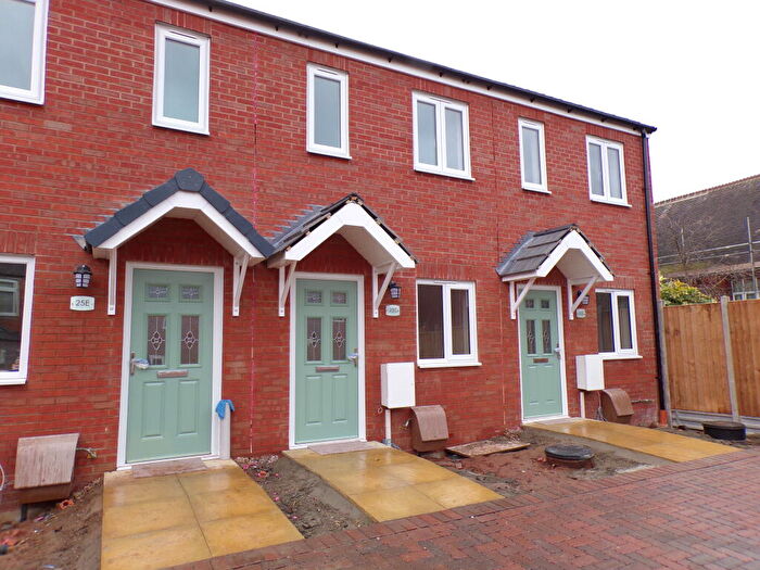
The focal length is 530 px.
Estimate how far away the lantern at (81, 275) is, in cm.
517.7
